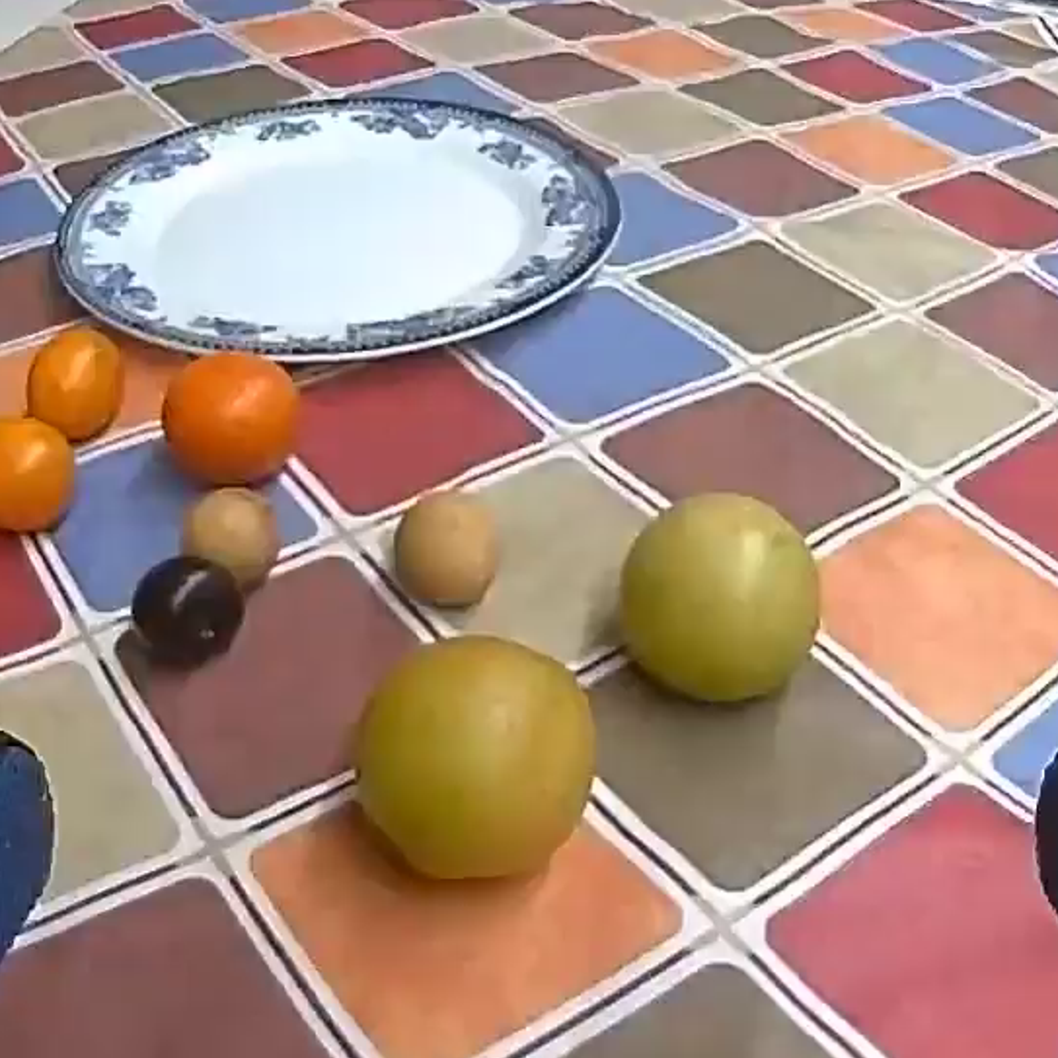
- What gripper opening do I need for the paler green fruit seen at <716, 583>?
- 4.4 cm
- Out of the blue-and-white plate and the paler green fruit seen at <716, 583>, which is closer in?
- The paler green fruit
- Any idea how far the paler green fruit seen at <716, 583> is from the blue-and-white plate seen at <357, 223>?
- 25.8 cm
